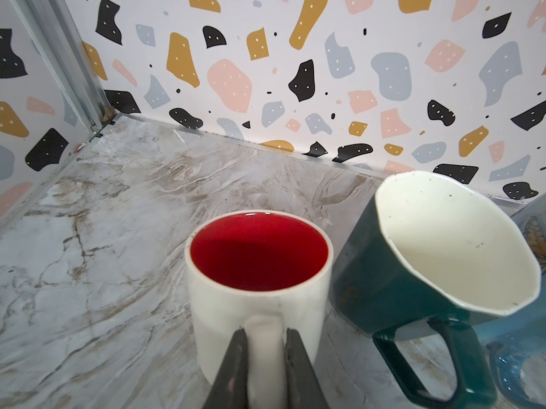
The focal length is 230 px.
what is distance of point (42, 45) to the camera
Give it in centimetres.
Its depth is about 26.7cm.
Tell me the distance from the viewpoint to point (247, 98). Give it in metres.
It's about 0.309m away.
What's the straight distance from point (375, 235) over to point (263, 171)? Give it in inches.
About 7.6in.
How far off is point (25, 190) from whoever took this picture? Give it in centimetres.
That's 28.0cm.
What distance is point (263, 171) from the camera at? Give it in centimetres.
29.5cm, roughly.
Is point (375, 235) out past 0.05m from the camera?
Yes
